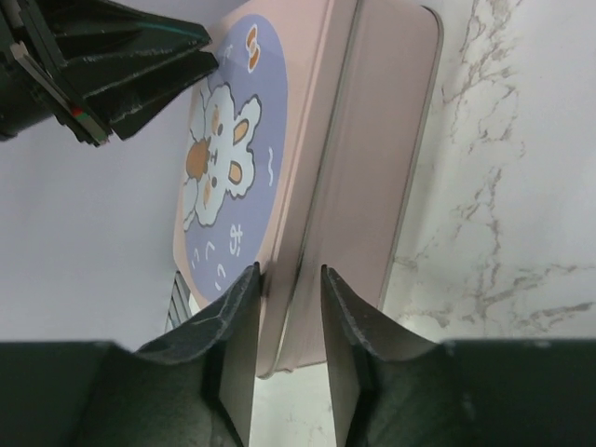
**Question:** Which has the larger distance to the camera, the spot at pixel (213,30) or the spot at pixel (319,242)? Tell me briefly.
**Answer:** The spot at pixel (213,30) is deeper.

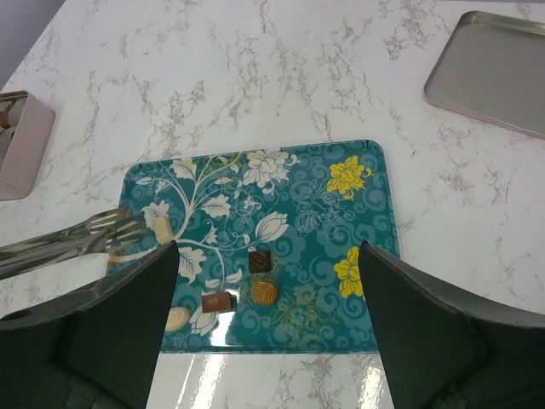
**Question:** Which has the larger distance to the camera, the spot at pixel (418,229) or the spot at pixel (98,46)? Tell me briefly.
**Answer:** The spot at pixel (98,46) is deeper.

